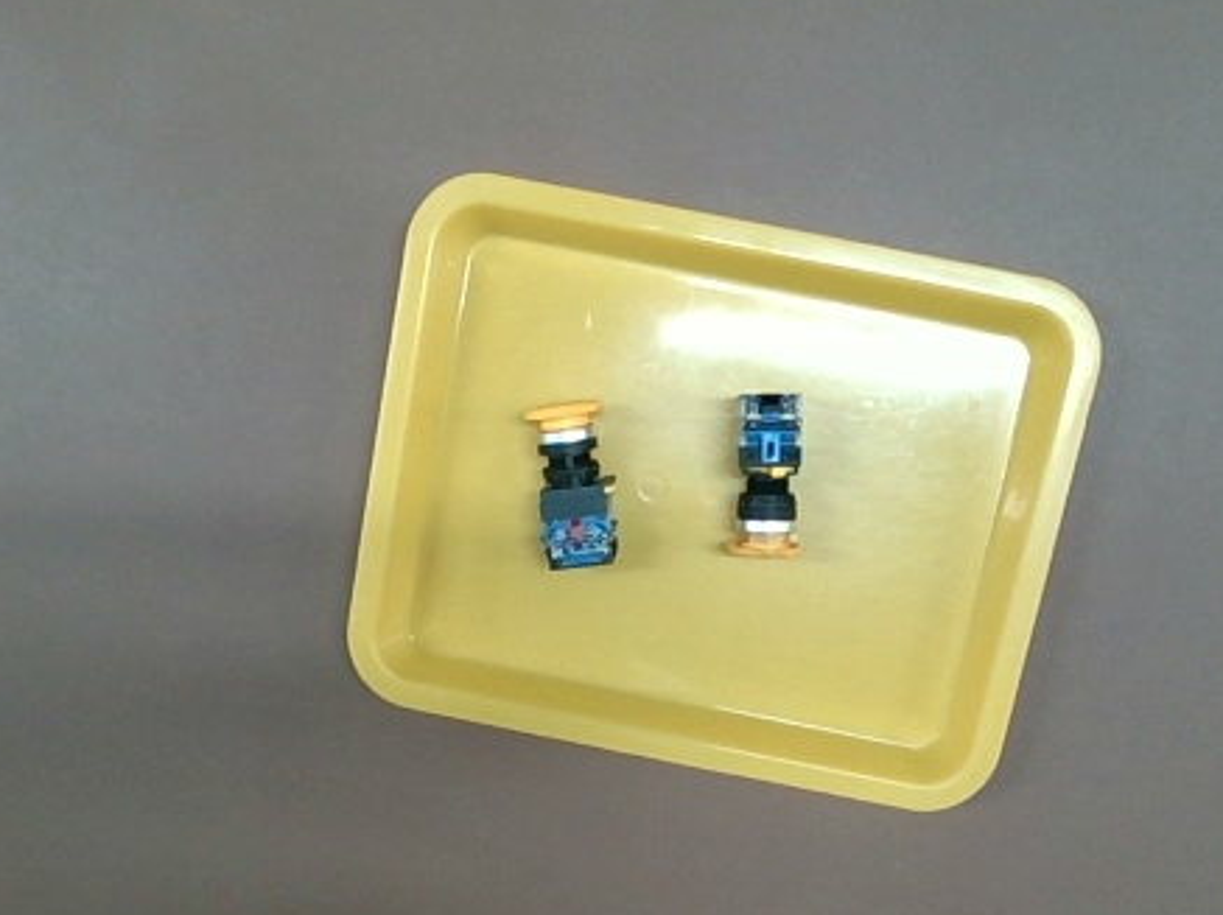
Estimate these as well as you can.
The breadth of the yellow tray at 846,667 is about 33.0 cm.
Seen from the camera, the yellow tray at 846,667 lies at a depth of 56.2 cm.
